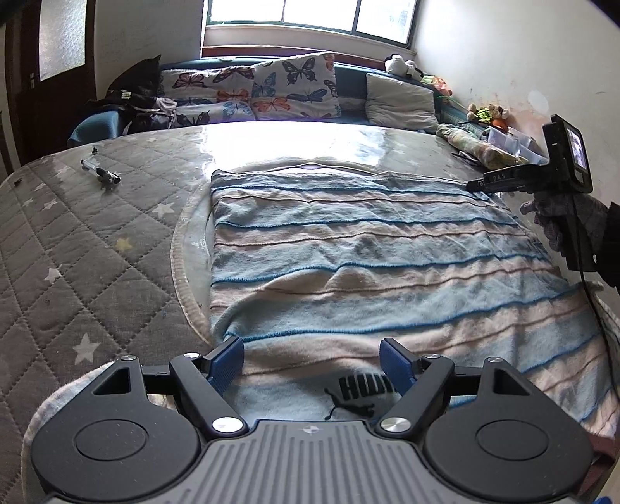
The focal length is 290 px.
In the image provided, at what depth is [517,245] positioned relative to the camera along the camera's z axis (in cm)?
30.2

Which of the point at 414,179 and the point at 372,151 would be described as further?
the point at 372,151

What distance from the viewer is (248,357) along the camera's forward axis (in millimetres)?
161

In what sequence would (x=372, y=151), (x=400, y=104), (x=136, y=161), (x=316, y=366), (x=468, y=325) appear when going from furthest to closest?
(x=400, y=104)
(x=372, y=151)
(x=136, y=161)
(x=468, y=325)
(x=316, y=366)

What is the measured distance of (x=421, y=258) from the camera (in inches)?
10.19

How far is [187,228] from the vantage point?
25.0cm

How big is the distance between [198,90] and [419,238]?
174.1cm

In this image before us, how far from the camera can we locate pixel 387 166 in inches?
16.20

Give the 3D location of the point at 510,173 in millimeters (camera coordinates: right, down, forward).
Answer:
(242, -122, 283)

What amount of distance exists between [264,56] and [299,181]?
6.824 feet

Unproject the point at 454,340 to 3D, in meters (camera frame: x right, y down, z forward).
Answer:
(0.102, 0.049, 0.191)

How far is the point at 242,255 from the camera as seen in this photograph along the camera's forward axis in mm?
230

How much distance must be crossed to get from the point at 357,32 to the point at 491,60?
135.7cm

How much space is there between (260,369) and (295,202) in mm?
190

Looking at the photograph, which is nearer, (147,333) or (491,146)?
(147,333)

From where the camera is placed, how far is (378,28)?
2.143 meters

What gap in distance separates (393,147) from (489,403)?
514 millimetres

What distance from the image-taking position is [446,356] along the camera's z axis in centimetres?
18.1

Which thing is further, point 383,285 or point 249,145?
point 249,145

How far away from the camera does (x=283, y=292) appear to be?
20.6 centimetres

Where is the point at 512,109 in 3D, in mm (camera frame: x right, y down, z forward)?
(1490, -1230, 1540)

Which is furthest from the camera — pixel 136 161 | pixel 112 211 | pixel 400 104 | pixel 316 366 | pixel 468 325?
pixel 400 104

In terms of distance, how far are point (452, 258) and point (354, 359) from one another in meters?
0.163
